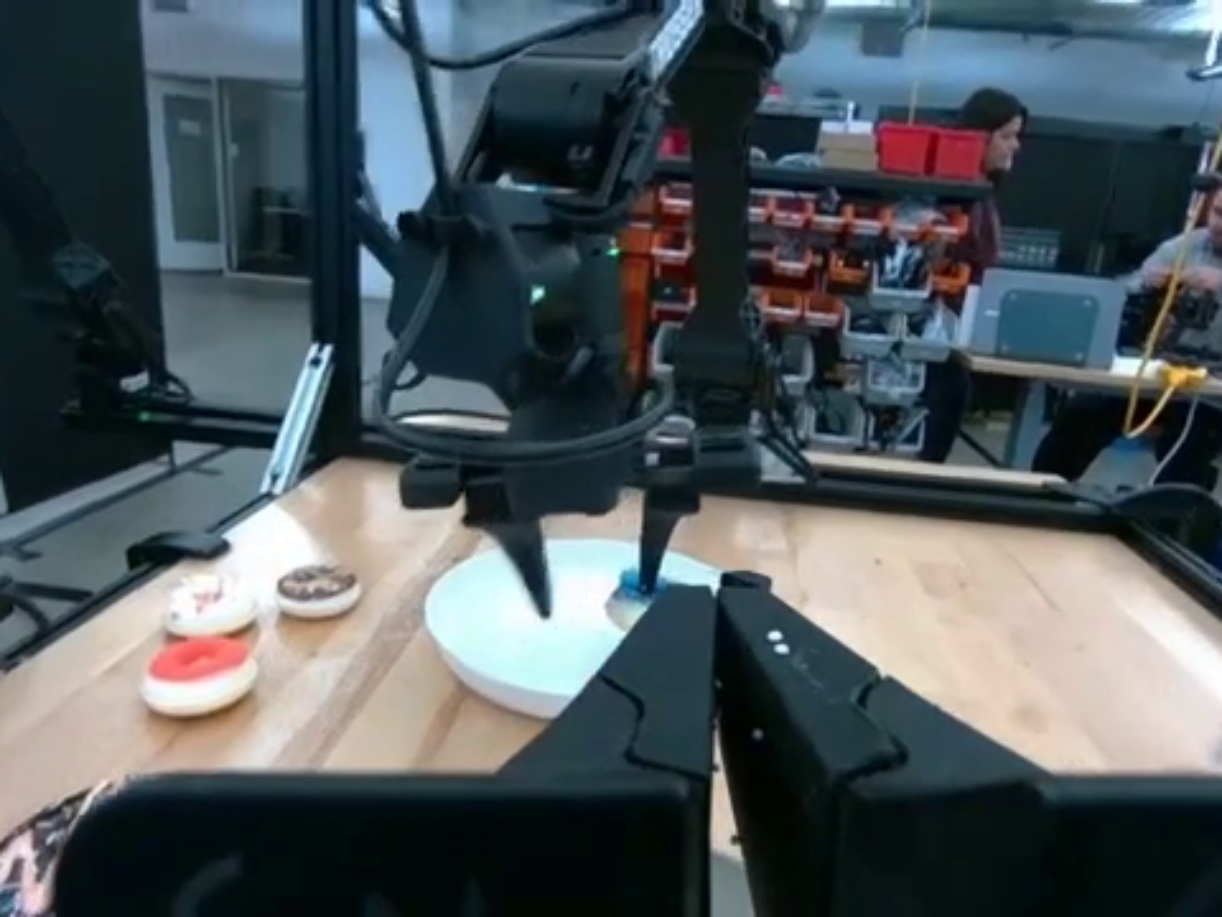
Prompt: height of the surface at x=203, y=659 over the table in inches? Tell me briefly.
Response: The surface at x=203, y=659 is 0.7in above the table.

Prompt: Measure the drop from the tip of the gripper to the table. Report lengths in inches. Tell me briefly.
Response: To bring its tips level with the table, the hand must descend 8.2in.

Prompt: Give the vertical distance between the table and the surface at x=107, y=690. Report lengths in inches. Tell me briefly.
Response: Relative to the table, the height of the surface at x=107, y=690 is 0.0in.

